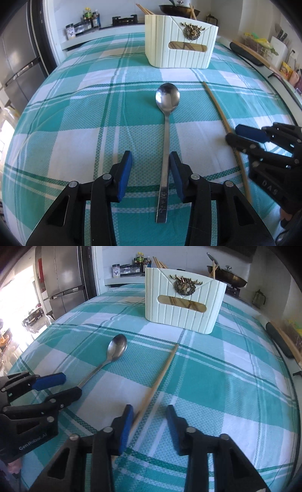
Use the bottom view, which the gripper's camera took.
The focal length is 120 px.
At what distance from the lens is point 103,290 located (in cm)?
60.7

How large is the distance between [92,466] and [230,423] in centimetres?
15.0

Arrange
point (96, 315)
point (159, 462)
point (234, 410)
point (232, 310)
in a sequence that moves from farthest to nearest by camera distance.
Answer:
point (232, 310) > point (96, 315) > point (234, 410) > point (159, 462)

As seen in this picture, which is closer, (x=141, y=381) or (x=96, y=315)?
(x=141, y=381)

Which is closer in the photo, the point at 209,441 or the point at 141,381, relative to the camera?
the point at 209,441

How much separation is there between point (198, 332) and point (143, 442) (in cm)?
22.7

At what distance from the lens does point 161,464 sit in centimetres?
9.0

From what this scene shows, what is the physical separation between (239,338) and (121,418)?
1.081ft

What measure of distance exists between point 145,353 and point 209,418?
12.9cm

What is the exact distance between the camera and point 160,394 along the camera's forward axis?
5.36 inches

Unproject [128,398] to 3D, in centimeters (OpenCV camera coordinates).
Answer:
(-2.5, 2.5, 13.4)

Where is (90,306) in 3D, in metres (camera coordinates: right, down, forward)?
(-0.214, -0.254, 0.326)

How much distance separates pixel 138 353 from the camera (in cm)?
17.7

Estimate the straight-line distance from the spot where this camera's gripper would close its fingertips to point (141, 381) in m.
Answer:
0.037

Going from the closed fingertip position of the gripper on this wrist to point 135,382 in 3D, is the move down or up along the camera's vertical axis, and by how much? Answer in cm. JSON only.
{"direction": "up", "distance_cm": 2.9}

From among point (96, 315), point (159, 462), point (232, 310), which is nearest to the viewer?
point (159, 462)

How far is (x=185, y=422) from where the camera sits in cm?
8.8

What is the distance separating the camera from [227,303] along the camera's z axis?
16.45 inches

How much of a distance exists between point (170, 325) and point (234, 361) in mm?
153

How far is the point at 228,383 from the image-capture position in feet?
0.482

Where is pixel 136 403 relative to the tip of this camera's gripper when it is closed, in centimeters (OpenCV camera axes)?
(-1.5, -0.6, 0.0)

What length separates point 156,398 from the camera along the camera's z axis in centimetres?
13.3

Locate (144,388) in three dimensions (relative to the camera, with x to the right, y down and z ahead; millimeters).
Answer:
(-6, 14, 142)

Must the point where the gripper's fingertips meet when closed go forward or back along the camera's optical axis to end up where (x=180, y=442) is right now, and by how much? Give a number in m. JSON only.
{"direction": "back", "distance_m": 0.062}

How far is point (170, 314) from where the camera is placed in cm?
20.9

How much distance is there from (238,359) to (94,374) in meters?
0.259

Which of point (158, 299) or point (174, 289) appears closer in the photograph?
point (174, 289)
